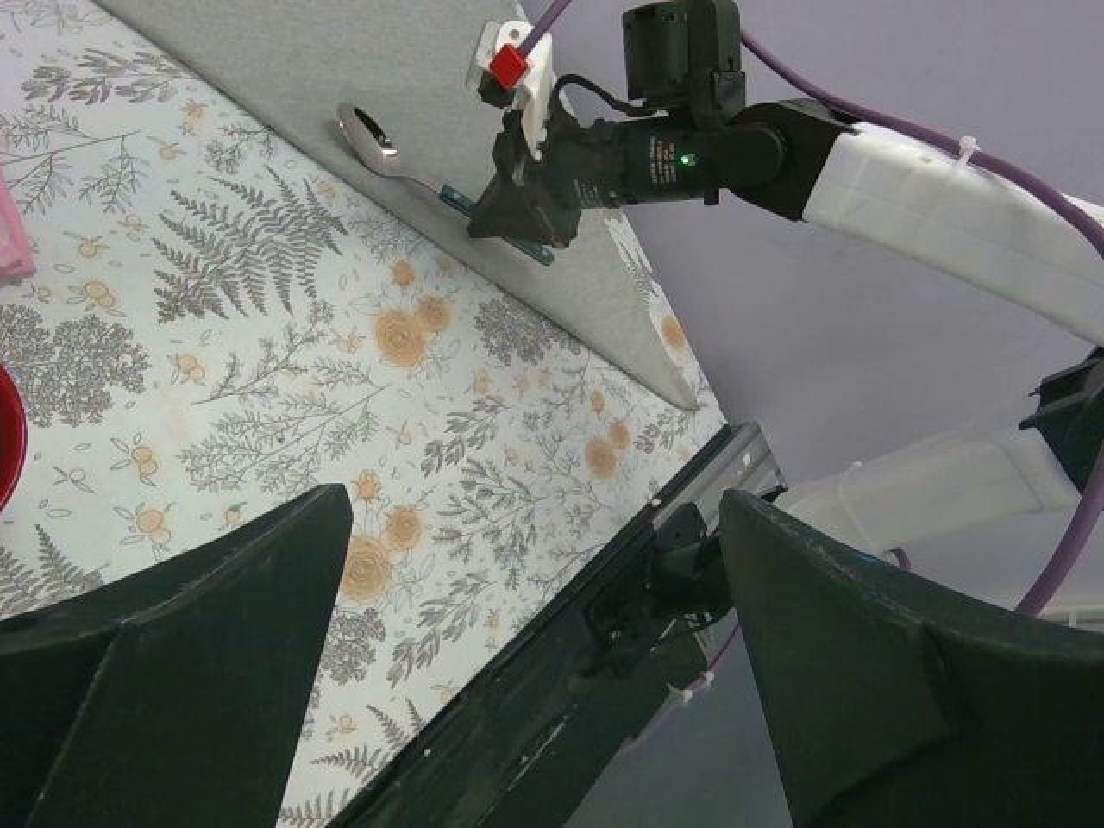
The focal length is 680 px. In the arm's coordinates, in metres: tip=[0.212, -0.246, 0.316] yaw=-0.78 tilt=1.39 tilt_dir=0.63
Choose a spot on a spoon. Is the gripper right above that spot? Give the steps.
Spoon: at (366, 137)
Spot straight below the gripper: (144, 634)
Error right in the picture ≈ 0.056 m
Error up in the picture ≈ 0.367 m
Picture right, in the arm's axes = (cos(yaw), sin(yaw)) = (cos(-0.78), sin(-0.78)) = (0.711, -0.703)
Picture up, in the arm's axes = (-sin(yaw), cos(yaw)) = (0.703, 0.711)
Move = error right * picture right + error up * picture up = 0.056 * (0.711, -0.703) + 0.367 * (0.703, 0.711) = (0.298, 0.222) m
New position = tip + move = (0.212, -0.246) + (0.298, 0.222) = (0.510, -0.024) m
Length of the move = sqrt(0.298^2 + 0.222^2) = 0.372 m
Lined up (within 0.02 m)? 0.372 >= 0.02, so no
